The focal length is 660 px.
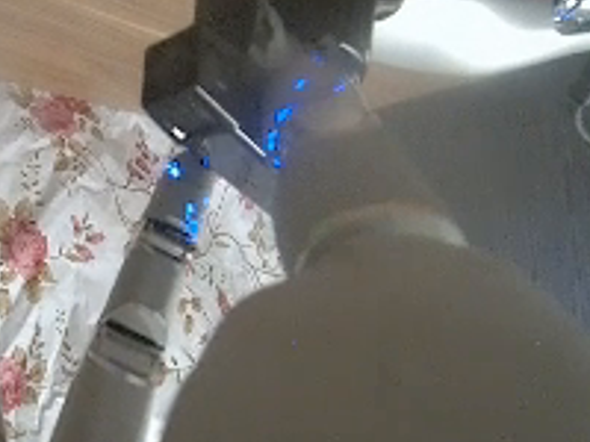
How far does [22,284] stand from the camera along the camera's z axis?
1.950 feet

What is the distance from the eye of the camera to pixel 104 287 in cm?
67.7

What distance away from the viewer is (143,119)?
32.38 inches

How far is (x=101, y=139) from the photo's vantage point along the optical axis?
739 millimetres

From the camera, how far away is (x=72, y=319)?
2.082 feet

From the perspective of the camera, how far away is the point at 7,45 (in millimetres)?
566

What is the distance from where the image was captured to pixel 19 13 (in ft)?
1.702

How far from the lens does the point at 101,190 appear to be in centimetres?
70.5

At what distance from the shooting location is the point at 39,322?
1.980 ft
